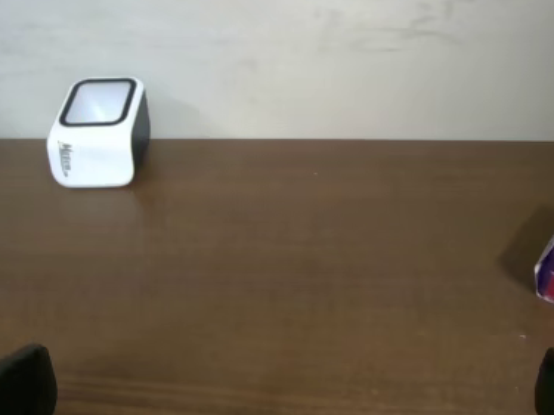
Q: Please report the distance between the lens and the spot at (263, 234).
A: around 44.3 cm
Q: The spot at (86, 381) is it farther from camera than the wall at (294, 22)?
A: no
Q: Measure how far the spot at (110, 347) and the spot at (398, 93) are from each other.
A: around 44.2 cm
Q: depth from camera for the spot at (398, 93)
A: around 59.2 cm
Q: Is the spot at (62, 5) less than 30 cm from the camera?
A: no
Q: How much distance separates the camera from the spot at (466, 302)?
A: around 35.2 cm
